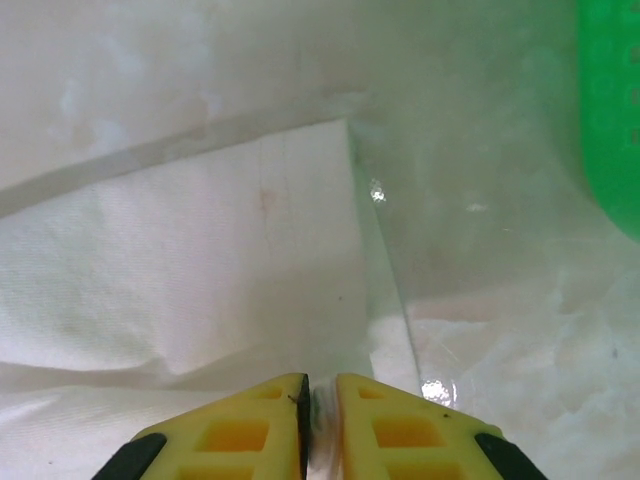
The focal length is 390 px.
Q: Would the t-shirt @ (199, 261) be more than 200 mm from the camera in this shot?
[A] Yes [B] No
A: B
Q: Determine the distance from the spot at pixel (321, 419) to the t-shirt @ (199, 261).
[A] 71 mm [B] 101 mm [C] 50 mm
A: C
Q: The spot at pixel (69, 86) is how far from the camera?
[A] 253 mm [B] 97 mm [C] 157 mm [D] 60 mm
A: B
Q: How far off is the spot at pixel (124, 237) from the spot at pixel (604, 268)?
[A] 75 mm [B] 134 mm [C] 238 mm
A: B
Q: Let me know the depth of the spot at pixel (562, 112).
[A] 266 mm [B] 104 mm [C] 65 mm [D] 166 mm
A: B
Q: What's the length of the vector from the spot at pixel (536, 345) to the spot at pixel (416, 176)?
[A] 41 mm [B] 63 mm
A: B
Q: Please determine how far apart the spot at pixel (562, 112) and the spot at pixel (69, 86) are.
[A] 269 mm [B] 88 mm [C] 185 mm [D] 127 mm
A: D
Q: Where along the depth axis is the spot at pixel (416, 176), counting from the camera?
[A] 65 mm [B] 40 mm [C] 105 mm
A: C
